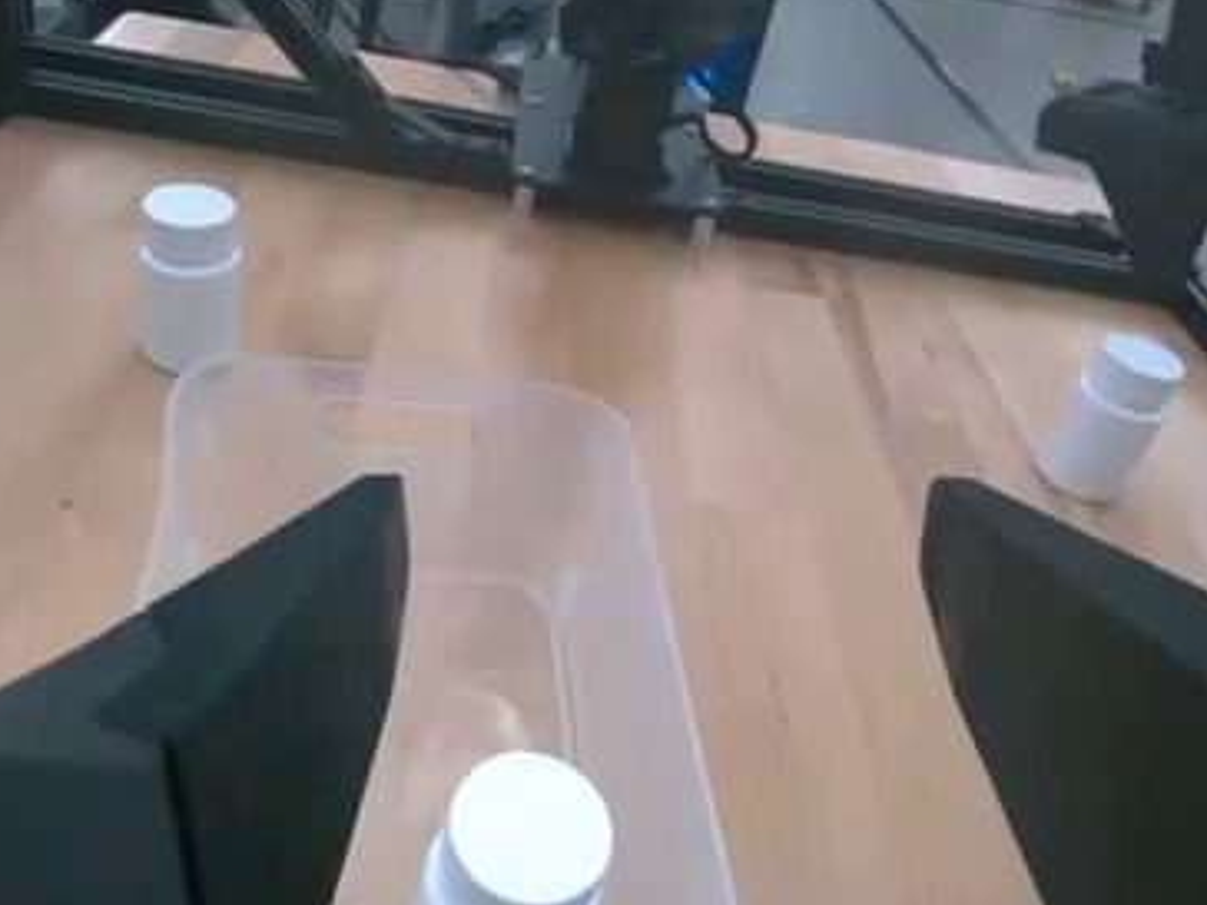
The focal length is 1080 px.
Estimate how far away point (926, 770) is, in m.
0.344
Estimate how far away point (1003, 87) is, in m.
3.953
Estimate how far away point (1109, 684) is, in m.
0.077
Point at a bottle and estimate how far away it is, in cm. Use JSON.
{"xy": [522, 850], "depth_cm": 22.2}
